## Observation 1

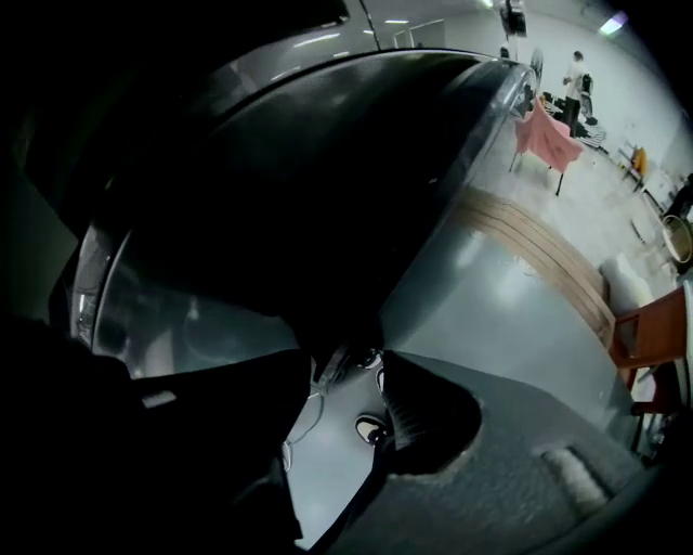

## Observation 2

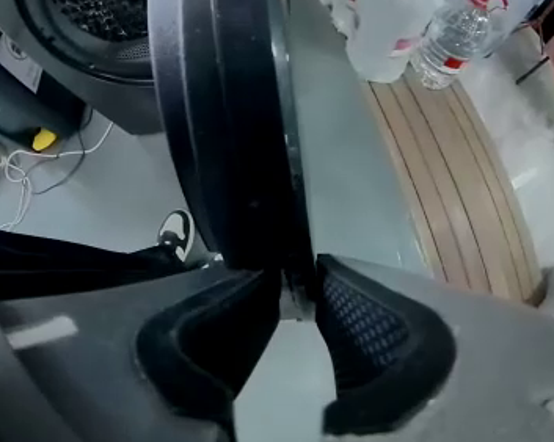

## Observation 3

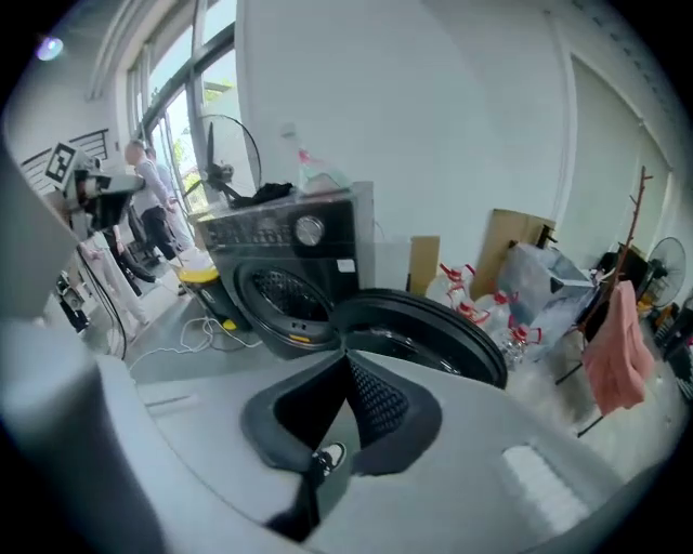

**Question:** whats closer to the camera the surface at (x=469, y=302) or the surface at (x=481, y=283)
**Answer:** The surface at (x=469, y=302).

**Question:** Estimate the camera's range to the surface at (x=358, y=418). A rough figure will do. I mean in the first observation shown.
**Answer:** Approximately 53 cm.

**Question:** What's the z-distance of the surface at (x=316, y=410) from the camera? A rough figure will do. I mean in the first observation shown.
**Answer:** Approximately 59 cm.

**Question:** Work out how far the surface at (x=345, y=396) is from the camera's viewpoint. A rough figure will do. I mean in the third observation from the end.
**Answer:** Approximately 58 cm.

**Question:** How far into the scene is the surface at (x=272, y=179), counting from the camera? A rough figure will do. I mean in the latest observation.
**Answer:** Approximately 106 cm.

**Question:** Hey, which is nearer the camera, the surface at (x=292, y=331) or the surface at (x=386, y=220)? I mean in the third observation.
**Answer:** The surface at (x=292, y=331).

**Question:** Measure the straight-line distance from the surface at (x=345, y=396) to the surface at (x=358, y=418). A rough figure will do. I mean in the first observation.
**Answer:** Approximately 10 cm.

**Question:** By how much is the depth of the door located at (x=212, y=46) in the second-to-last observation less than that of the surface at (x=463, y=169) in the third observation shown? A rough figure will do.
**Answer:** 70 cm.

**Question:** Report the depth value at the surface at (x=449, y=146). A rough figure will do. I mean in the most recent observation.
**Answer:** Approximately 70 cm.

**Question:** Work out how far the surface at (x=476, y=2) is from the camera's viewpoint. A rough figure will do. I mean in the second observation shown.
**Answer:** Approximately 43 cm.

